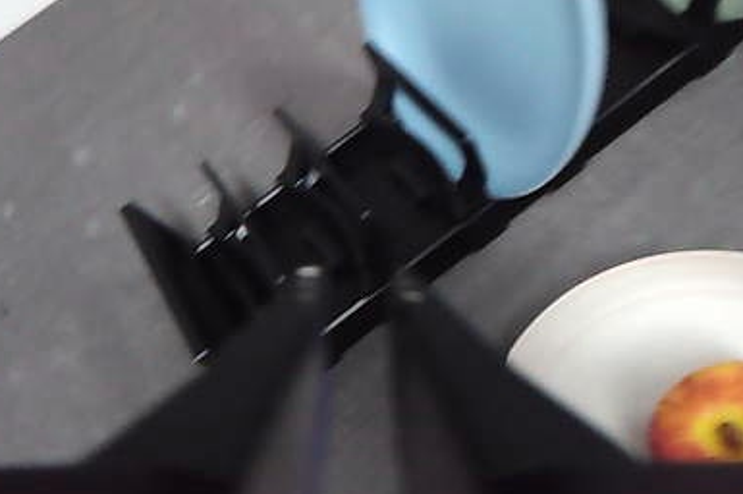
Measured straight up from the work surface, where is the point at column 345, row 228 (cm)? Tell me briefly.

It's 2.3 cm up.

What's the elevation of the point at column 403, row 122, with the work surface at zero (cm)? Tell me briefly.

Its height is 2.0 cm.

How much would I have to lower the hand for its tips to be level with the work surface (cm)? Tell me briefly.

I'd estimate 31.2 cm.

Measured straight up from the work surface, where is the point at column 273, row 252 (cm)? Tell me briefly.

It's 1.6 cm up.

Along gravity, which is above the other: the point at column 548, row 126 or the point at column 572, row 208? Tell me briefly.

The point at column 548, row 126 is higher.

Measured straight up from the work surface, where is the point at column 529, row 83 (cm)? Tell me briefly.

It's 7.5 cm up.

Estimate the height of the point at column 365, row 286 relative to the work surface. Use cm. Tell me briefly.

It's 2.3 cm up.

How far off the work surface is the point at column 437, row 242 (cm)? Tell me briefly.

Its height is 1.9 cm.

